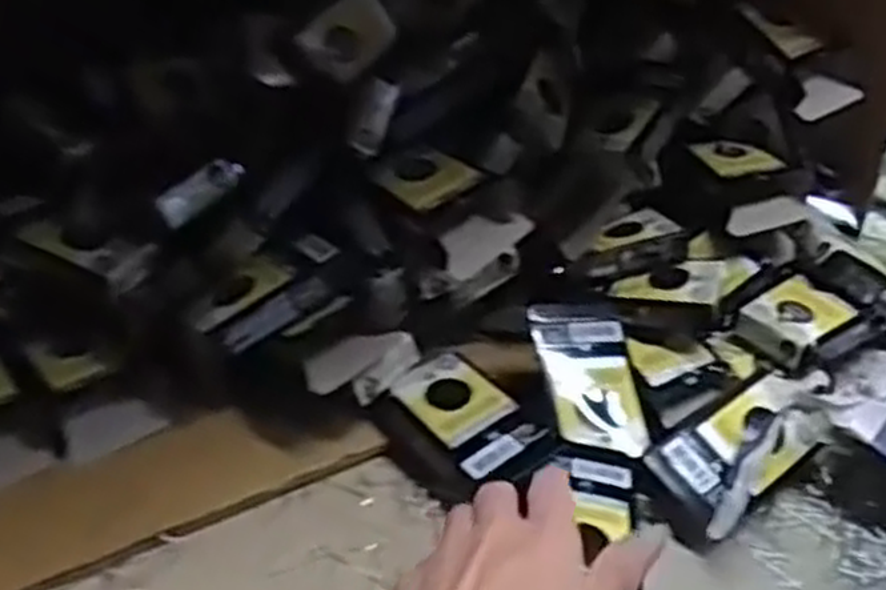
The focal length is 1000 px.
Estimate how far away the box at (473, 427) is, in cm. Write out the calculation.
Opposite edges: (398, 378), (524, 482)
Actual size ~ 8.8 cm
Apparent size = sqrt((524 - 398)**2 + (482 - 378)**2) = 163 px
Distance from the camera = focal length * actual size / apparent size = 1000 * 8.8 / 163 = 54.0 cm
